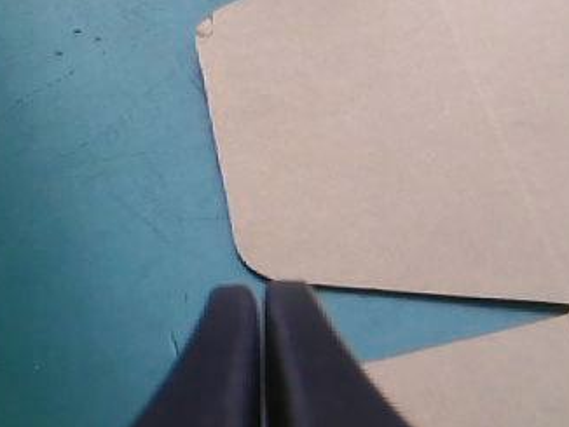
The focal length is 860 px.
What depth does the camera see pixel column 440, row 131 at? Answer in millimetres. The depth is 285 millimetres.
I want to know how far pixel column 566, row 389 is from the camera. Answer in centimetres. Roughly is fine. Around 24 centimetres.
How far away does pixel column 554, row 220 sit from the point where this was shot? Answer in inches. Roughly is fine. Estimated at 10 inches.
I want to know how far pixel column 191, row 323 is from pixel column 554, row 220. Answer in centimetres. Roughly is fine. Roughly 11 centimetres in a straight line.
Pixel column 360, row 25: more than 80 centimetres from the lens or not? no
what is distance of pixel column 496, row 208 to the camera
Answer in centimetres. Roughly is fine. Somewhere near 27 centimetres.
